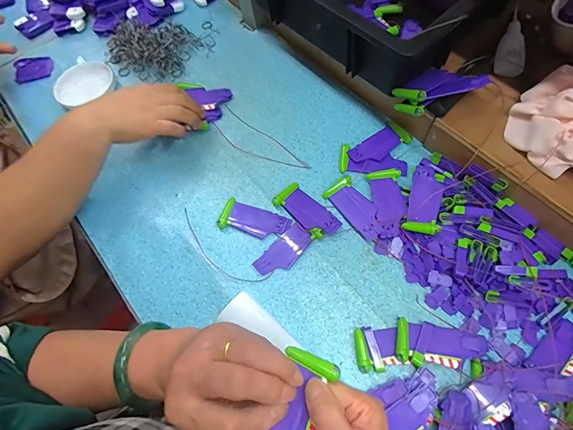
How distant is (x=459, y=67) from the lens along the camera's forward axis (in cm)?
42.1

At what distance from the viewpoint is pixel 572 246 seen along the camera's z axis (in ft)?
1.179

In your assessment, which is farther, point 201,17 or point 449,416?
point 201,17

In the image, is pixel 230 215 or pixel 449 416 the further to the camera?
pixel 230 215

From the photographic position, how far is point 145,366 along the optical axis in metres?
0.304

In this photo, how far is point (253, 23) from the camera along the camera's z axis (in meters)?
0.585

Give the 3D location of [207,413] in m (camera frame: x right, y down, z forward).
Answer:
(-0.049, 0.124, 0.218)

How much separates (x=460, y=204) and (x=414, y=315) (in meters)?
0.144

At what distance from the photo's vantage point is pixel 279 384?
23.0 centimetres

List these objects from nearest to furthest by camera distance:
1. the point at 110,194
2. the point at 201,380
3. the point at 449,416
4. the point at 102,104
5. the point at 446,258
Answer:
the point at 201,380
the point at 449,416
the point at 446,258
the point at 102,104
the point at 110,194

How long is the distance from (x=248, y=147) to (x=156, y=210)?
0.498 ft

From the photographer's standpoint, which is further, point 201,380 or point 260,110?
point 260,110

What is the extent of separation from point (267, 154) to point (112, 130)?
0.640ft

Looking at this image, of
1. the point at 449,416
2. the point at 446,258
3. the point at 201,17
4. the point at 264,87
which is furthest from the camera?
the point at 201,17

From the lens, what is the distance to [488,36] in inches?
17.70

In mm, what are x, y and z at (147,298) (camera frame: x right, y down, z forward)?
(-167, 101, 422)

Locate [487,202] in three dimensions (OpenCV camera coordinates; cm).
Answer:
(24.0, -1.6, 38.9)

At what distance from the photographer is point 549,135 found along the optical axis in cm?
33.8

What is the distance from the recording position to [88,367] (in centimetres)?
33.4

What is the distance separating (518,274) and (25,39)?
89.9 centimetres

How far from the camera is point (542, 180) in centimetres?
35.4

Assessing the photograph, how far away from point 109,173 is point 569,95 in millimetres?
577

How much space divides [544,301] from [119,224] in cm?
52.0
